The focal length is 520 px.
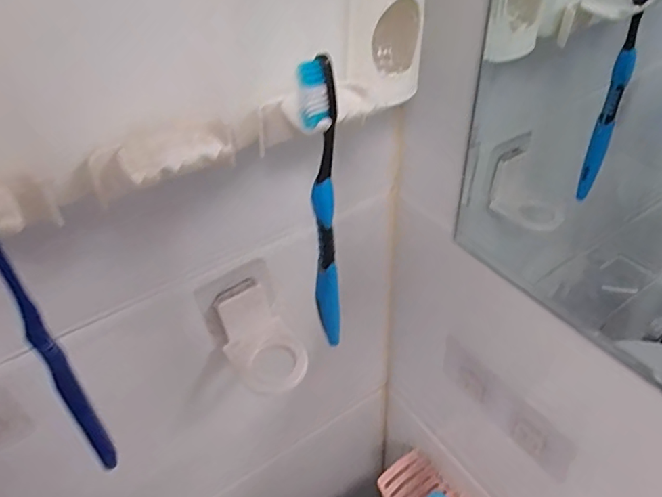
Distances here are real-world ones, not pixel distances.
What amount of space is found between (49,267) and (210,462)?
12.05 inches

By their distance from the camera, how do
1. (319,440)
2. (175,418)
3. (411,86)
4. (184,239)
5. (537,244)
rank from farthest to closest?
(537,244), (319,440), (175,418), (184,239), (411,86)

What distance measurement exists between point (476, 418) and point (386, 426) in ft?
0.43

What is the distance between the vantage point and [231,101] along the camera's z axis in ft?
0.79

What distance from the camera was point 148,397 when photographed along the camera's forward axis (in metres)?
0.42

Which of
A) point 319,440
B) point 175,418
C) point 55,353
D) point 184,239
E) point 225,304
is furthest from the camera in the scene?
point 319,440

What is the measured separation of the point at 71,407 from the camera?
0.804ft

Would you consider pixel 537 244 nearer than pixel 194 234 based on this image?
No

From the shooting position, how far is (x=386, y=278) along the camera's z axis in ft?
1.70

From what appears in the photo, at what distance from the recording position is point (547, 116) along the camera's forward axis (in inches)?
20.82

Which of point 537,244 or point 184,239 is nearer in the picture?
point 184,239

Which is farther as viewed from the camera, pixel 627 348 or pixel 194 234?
pixel 627 348

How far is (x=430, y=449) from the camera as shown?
64.1cm

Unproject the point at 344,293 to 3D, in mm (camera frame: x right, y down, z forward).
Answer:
(13, 44, 500)

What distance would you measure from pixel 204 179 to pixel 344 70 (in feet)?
0.36

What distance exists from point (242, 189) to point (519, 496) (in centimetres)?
49.8

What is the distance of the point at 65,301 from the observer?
32.1 cm

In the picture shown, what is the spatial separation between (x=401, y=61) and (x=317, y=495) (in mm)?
599

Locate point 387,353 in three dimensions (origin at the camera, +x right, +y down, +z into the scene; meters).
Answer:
(0.066, 0.123, 0.604)

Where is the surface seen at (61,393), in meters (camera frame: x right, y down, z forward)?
(-0.125, 0.067, 0.239)

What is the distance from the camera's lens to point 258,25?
0.23 meters

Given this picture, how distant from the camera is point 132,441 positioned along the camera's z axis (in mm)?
432

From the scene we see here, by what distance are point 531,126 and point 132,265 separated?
16.06 inches
